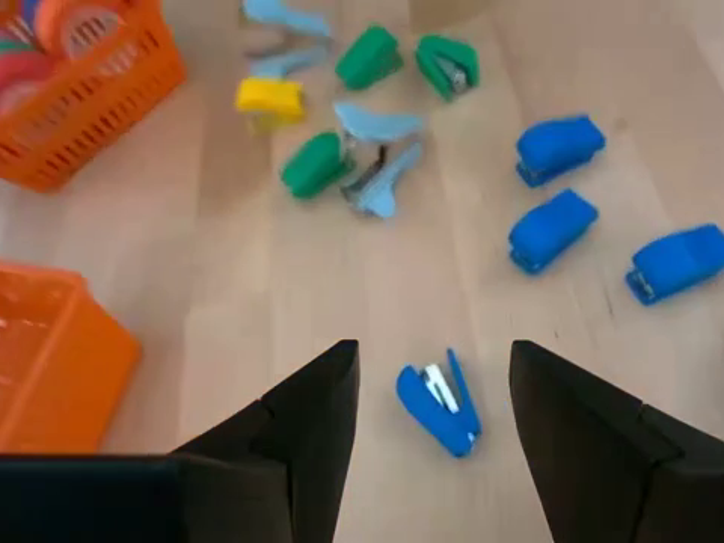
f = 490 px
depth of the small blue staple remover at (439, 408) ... 18 cm
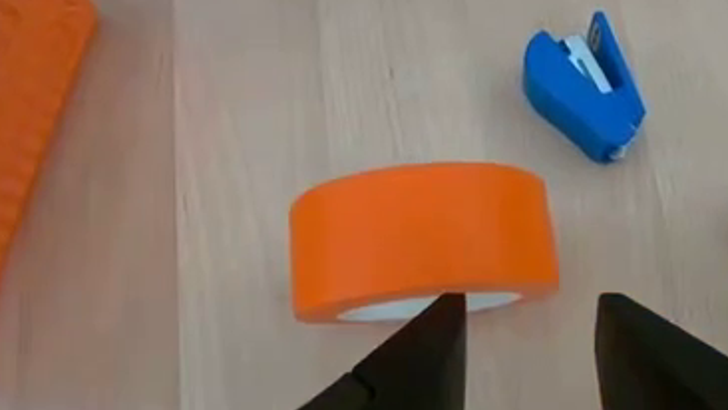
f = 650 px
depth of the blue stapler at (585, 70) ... 17 cm
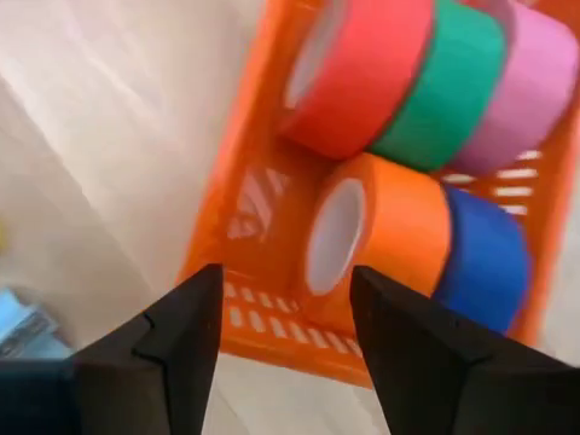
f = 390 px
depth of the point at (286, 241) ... 17 cm
